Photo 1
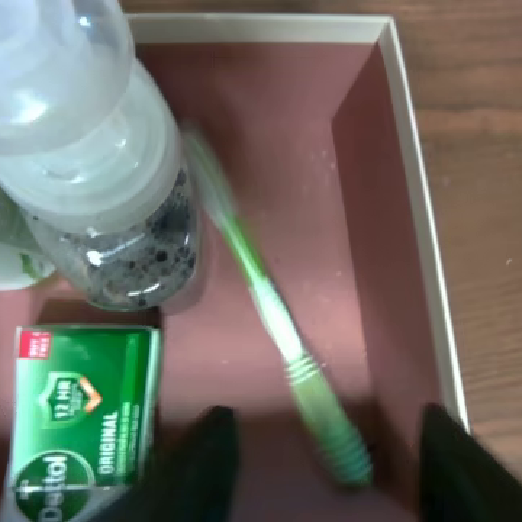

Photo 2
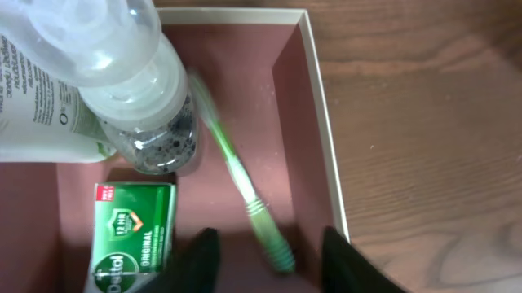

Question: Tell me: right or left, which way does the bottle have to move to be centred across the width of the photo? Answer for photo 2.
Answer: Right

